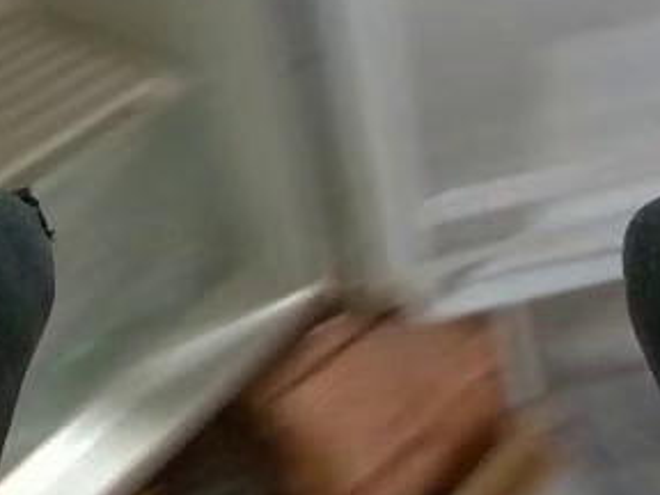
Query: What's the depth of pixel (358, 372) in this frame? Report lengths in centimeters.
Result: 91.7 cm
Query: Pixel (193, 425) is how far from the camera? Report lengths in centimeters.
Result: 85.2 cm
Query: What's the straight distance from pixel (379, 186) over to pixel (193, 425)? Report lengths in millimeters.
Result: 280 mm
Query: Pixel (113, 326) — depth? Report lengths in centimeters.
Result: 86.3 cm
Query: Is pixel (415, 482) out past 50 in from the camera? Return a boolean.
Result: false
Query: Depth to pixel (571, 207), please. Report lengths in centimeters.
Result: 83.7 cm
